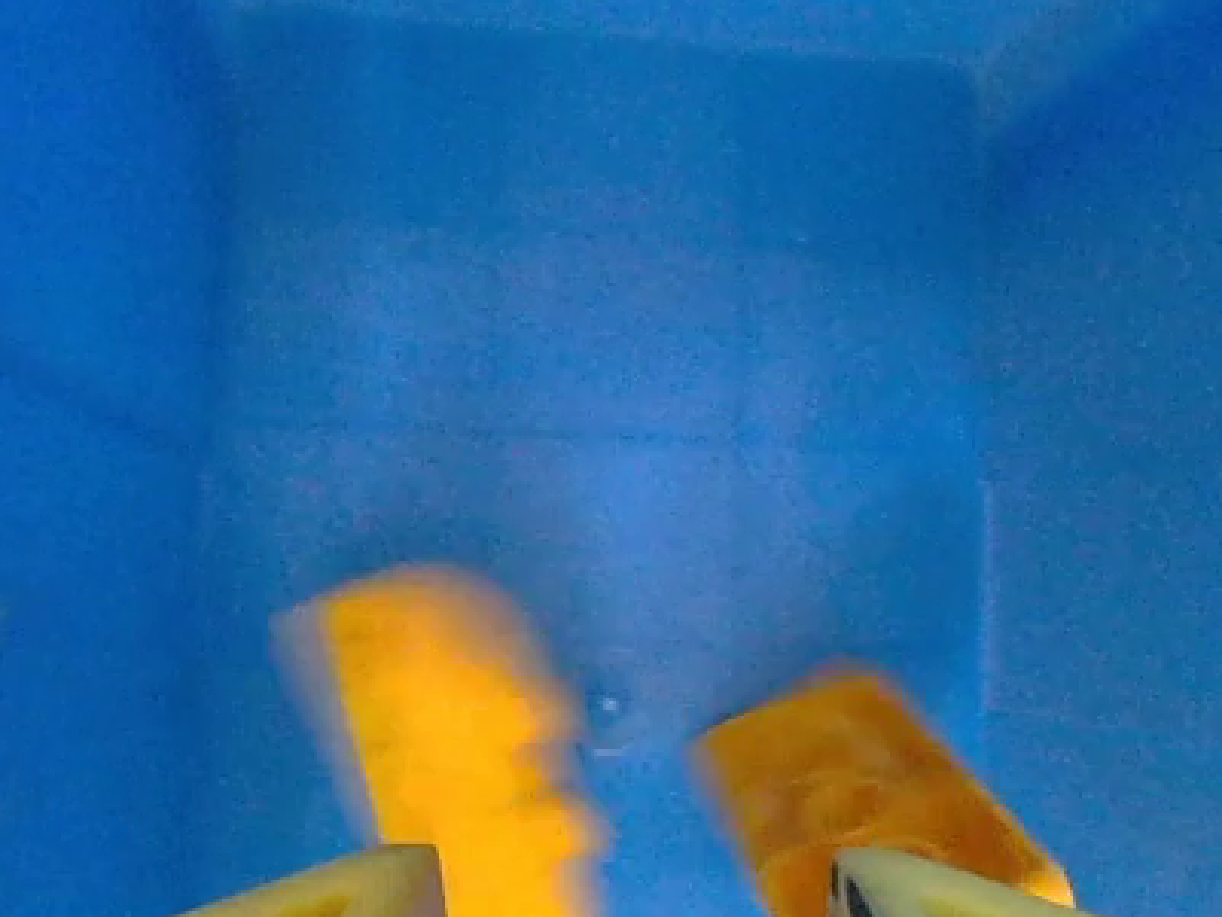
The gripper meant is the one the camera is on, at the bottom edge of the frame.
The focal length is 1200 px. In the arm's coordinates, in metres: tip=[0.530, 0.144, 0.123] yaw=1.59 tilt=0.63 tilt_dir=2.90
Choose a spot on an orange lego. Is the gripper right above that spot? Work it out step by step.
Orange lego: pixel (827, 769)
Spot straight below the gripper: (544, 801)
Offset right in the picture ≈ 0.042 m
Offset up in the picture ≈ 0.002 m
Picture right, in the arm's axes = (cos(yaw), sin(yaw)) = (cos(1.59), sin(1.59)) = (-0.019, 1.000)
Picture up, in the arm's axes = (-sin(yaw), cos(yaw)) = (-1.000, -0.019)
Move = offset right × picture right + offset up × picture up = 0.042 × (-0.019, 1.000) + 0.002 × (-1.000, -0.019) = (-0.003, 0.042) m
Goal = tip + move = (0.530, 0.144) + (-0.003, 0.042) = (0.527, 0.186) m
Length of the move = √((-0.003)² + 0.042²) = 0.042 m
Lined up (within 0.02 m)? 0.042 ≥ 0.02, so no
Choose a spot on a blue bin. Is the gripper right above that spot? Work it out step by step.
Blue bin: pixel (1110, 373)
Spot straight below the gripper: (544, 801)
Offset right in the picture ≈ 0.078 m
Offset up in the picture ≈ 0.058 m
Picture right, in the arm's axes = (cos(yaw), sin(yaw)) = (cos(1.59), sin(1.59)) = (-0.019, 1.000)
Picture up, in the arm's axes = (-sin(yaw), cos(yaw)) = (-1.000, -0.019)
Move = offset right × picture right + offset up × picture up = 0.078 × (-0.019, 1.000) + 0.058 × (-1.000, -0.019) = (-0.059, 0.077) m
Goal = tip + move = (0.530, 0.144) + (-0.059, 0.077) = (0.471, 0.221) m
Length of the move = √((-0.059)² + 0.077²) = 0.097 m
Lined up (within 0.02 m)? 0.097 ≥ 0.02, so no
